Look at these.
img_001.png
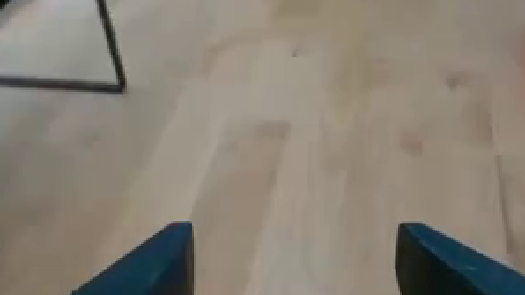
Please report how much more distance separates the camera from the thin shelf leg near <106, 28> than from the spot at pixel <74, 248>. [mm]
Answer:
88
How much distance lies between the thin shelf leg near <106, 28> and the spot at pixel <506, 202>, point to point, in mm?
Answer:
313
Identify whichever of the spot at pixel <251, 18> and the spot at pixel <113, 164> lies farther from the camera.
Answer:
spot at pixel <251, 18>
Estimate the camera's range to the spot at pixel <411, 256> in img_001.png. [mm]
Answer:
97
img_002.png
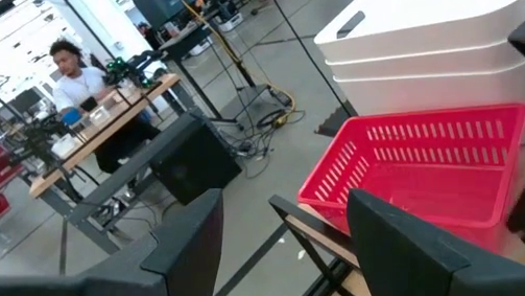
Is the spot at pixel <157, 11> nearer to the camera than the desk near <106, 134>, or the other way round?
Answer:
desk near <106, 134>
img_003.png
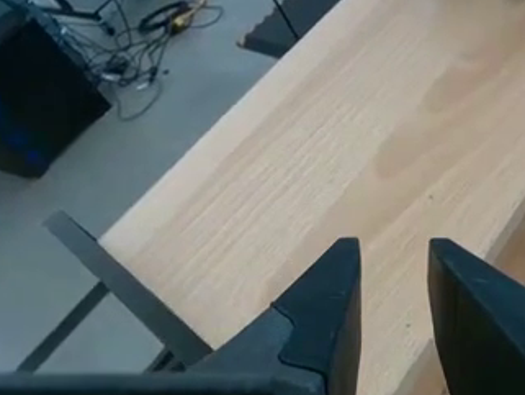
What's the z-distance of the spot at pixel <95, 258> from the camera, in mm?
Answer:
296
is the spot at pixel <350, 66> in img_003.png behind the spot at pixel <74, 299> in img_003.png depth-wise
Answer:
No.
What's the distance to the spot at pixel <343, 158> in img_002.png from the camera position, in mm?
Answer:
337
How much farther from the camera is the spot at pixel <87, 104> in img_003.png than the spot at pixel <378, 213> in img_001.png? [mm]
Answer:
2236
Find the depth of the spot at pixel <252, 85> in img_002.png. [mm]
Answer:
3756
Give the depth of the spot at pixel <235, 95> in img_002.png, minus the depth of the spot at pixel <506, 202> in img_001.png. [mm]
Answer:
3591
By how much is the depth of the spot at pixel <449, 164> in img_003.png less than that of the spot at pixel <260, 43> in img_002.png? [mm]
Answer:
4840
